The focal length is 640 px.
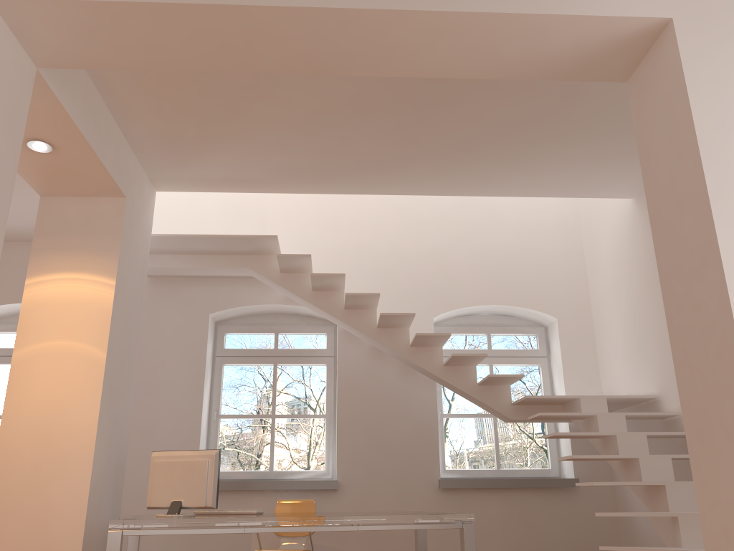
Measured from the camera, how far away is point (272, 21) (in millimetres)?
3008

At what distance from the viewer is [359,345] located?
6.44 meters

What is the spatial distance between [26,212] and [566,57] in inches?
198

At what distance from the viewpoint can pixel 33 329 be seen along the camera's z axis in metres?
4.40

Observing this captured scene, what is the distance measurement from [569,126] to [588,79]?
1203 mm

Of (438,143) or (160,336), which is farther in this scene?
(160,336)

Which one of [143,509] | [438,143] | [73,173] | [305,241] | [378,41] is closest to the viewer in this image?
[378,41]

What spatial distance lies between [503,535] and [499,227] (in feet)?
10.3

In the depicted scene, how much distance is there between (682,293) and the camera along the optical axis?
9.52ft

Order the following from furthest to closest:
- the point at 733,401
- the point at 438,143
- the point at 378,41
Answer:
1. the point at 438,143
2. the point at 378,41
3. the point at 733,401

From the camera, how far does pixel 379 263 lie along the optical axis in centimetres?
674

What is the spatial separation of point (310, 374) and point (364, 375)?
2.22m

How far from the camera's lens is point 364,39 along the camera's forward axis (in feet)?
10.3

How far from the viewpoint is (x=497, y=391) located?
5.69 metres

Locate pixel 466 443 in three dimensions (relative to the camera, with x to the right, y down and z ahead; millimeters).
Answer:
(1296, 2169, 8238)

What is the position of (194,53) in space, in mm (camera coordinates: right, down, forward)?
(-873, -1124, 3220)

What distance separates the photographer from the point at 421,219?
6.94 m

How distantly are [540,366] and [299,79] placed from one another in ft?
13.8

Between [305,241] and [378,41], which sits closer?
[378,41]

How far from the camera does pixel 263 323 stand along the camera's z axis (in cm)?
683

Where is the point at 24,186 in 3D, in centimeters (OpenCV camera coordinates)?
(-293, -76, 544)

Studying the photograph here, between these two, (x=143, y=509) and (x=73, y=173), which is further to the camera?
(x=143, y=509)

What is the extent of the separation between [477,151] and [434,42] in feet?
6.14
